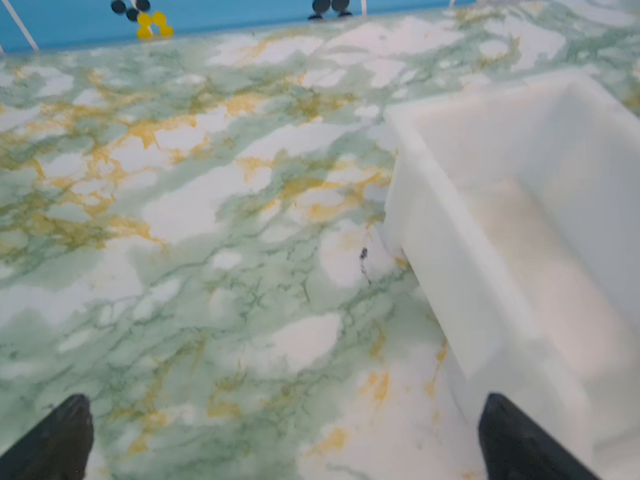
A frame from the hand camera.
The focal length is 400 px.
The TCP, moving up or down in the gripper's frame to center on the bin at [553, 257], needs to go 5.8 centimetres down.
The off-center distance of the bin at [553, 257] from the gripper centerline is 16.9 centimetres to the right.
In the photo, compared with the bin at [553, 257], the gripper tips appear lower.
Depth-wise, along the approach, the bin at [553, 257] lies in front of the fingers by 13.7 centimetres.
